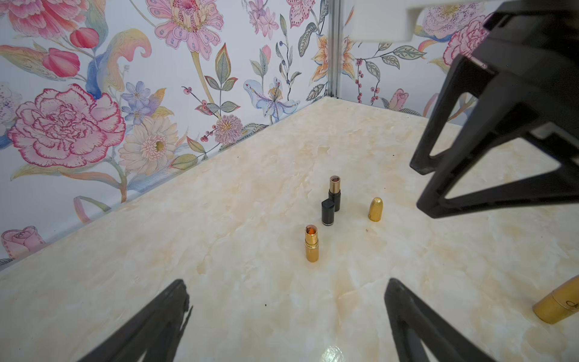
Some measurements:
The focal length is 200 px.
Work out which of pixel (442, 95) and pixel (416, 61) is closer to the camera. Reply in plain English.
Between pixel (442, 95) and pixel (416, 61), the lens is nearest to pixel (442, 95).
Which is farther away in this picture, pixel (112, 151) or pixel (223, 111)? Reply in plain English.
Comparing pixel (223, 111) and pixel (112, 151), the more distant object is pixel (223, 111).
Could you estimate how far pixel (287, 114) is from the camera (inches)? Reply in plain English.
Seen from the camera, pixel (287, 114) lies at a depth of 28.8 in.
what depth is pixel (220, 341) at
Report lengths in inches. Reply in plain English.
The z-distance from the camera to pixel (220, 341) is 9.3 in.
Tell me the distance between the camera and pixel (181, 24). Report lengths in inches. Reply in plain English.
Pixel (181, 24) lies at roughly 16.7 in from the camera.
Q: distance between pixel (112, 151) and pixel (416, 61) (inches)? Reply in plain English.
The straight-line distance between pixel (112, 151) and pixel (416, 61) is 32.0 in.
If I drew a straight line from pixel (287, 114) to pixel (181, 24), how long would it be (inches)? Reply in plain English.
The Euclidean distance from pixel (287, 114) to pixel (181, 24) measures 15.3 in.
